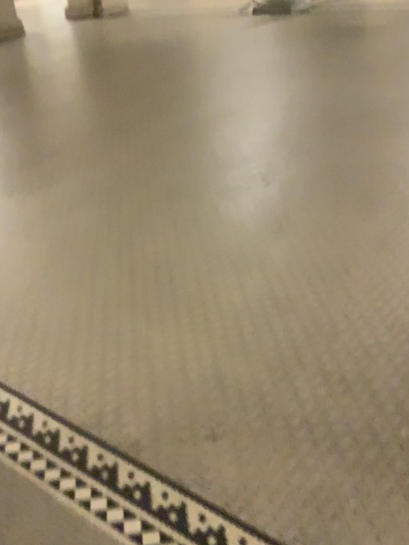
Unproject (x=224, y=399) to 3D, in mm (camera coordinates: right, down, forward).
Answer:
(63, 398, 2078)

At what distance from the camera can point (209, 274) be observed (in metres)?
2.82

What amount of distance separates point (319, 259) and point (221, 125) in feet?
7.34

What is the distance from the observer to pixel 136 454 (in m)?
1.89

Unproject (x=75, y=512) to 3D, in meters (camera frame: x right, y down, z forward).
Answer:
(-0.33, 0.62, 1.71)

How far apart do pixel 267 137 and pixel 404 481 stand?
122 inches

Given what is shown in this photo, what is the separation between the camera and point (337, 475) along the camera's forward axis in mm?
1768

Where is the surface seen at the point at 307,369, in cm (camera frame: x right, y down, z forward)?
(34, 32, 218)

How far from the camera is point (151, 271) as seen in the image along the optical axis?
2.89 m

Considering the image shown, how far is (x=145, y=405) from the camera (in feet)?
6.83

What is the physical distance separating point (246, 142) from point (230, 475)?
2.96 m

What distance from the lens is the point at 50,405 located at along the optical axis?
83.2 inches

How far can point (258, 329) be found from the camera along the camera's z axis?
7.93 ft

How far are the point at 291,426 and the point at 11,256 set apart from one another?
177 centimetres

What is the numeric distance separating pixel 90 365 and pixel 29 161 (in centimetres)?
256

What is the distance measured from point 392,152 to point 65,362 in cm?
256

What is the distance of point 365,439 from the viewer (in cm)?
188

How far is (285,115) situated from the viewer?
4.87 m
